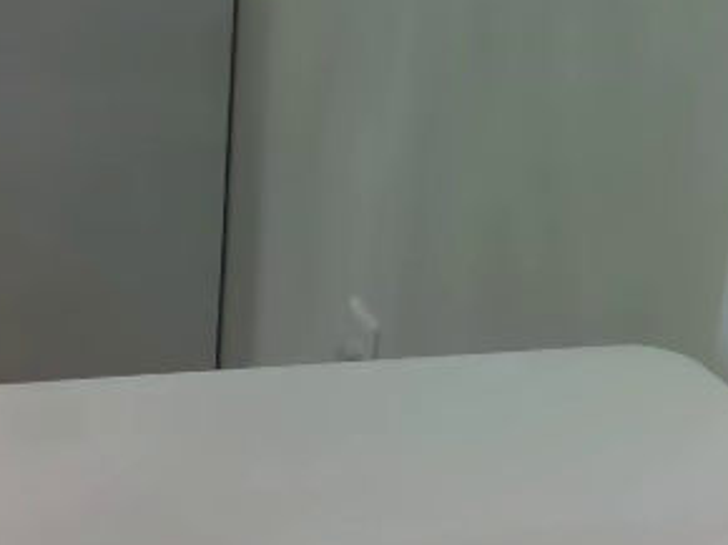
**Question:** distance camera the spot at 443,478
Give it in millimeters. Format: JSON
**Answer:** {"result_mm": 624}

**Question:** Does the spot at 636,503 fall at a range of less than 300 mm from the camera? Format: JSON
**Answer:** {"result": false}

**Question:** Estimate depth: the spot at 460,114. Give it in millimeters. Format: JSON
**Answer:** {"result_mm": 1142}

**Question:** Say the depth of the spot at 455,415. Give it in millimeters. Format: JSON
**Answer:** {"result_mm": 685}

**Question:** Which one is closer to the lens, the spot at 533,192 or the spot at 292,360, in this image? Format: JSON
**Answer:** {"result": "spot at 533,192"}

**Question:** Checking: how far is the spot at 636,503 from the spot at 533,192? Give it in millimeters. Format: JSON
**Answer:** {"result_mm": 449}

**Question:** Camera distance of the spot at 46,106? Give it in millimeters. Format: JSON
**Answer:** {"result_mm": 1557}

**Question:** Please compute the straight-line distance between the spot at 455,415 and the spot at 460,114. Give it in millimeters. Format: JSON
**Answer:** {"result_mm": 494}

